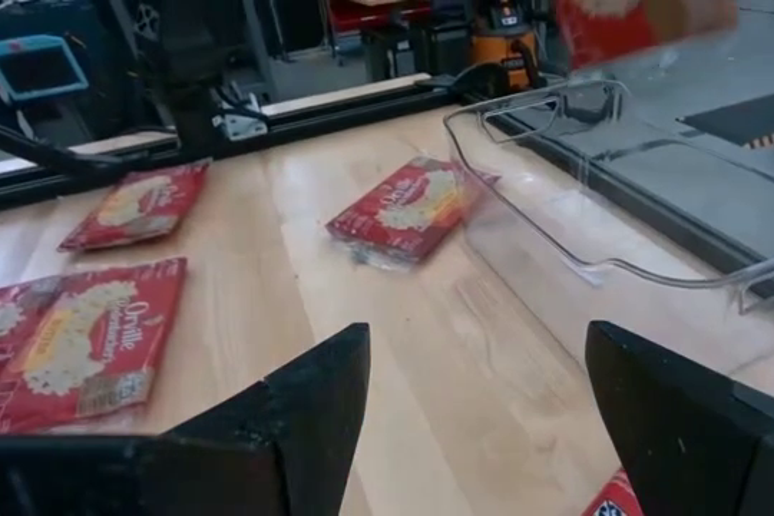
Find the popcorn bag at pixel column 609, row 27 in the image. Is the red Orville packet at pixel column 78, row 374 to the right or left of it?
A: right B: left
B
Say whether the popcorn bag at pixel column 609, row 27 appears up or down from the red Orville packet at pixel column 78, row 374 in the image.
A: down B: up
B
